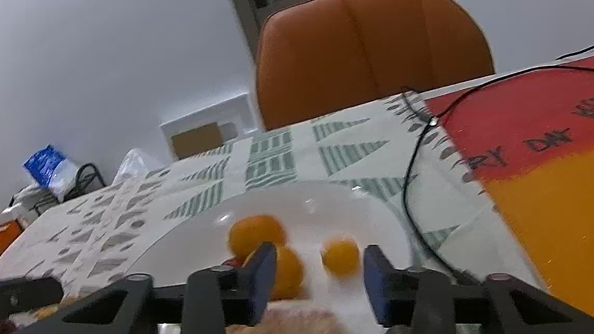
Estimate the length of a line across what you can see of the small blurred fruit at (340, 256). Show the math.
Actual size: about 2.6 cm
Edges: (339, 238), (342, 278)
Size in pixels = sqrt((342 - 339)^2 + (278 - 238)^2) = 40 px
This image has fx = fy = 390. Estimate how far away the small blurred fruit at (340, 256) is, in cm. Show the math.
Depth = focal length * actual size / size in pixels = 390 * 2.6 / 40 = 25.4 cm
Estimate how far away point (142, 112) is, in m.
1.738
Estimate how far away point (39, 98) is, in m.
1.660
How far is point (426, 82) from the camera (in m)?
0.768
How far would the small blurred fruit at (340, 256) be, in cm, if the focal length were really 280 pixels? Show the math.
Depth = focal length * actual size / size in pixels = 280 * 2.6 / 40 = 18.2 cm
